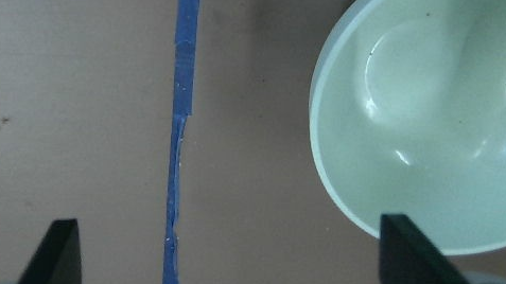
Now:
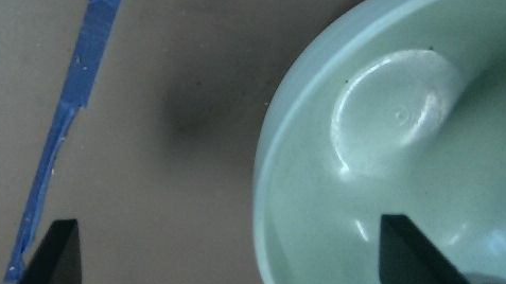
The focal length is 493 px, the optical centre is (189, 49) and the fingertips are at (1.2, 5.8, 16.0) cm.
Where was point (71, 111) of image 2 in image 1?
[182, 120]
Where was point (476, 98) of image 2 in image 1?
[478, 41]
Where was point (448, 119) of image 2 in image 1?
[459, 62]
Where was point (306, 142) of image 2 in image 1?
[345, 104]
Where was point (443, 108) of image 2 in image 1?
[452, 56]
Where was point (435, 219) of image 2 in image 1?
[469, 140]
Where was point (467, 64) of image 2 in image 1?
[461, 19]
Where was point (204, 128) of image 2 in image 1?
[274, 111]
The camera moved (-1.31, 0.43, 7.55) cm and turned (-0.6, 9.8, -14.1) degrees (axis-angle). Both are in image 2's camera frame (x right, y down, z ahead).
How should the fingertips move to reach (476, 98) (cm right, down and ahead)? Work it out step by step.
Same point in image 1: (478, 41)
Lens distortion: small
Without the rotation = (478, 41) rotated by (0.6, -9.8, 14.1) degrees = (369, 92)
Disparity in x = 369 - 476 = -107 px
Pixels from centre = 369 - 189 = 180 px
Depth = (focal length * move right - pixels from centre * move ahead) / disparity = (493 * (-1.31) - 180 * 7.55) / (-107) = (-645.83 - 1359) / (-107) = -2004.83 / (-107) = 18.7 cm
Right of the camera = (x - centre x) * depth / focal length = (476 - 189) * 18.7 / 493 = 10.9 cm
Down from the camera = (y - centre y) * depth / focal length = (98 - 49) * 18.7 / 493 = 1.9 cm
Offset = (right, down, depth) - fingertips = (10.9, 1.9, 18.7) - (1.2, 5.8, 16.0) = (9.7, -3.9, 2.7) cm
Between the fingers? no
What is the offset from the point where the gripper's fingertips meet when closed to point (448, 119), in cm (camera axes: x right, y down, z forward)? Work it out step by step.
Same point in image 1: (459, 62)
Lens distortion: small
Without the rotation = (459, 62) rotated by (0.6, -9.8, 14.1) degrees = (349, 107)
Disparity in x = 349 - 448 = -99 px
Pixels from centre = 349 - 189 = 160 px
Depth = (focal length * move right - pixels from centre * move ahead) / disparity = (493 * (-1.31) - 160 * 7.55) / (-99) = (-645.83 - 1208) / (-99) = -1853.83 / (-99) = 18.7 cm
Right of the camera = (x - centre x) * depth / focal length = (448 - 189) * 18.7 / 493 = 9.8 cm
Down from the camera = (y - centre y) * depth / focal length = (119 - 49) * 18.7 / 493 = 2.7 cm
Offset = (right, down, depth) - fingertips = (9.8, 2.7, 18.7) - (1.2, 5.8, 16.0) = (8.6, -3.1, 2.7) cm
Between the fingers? no
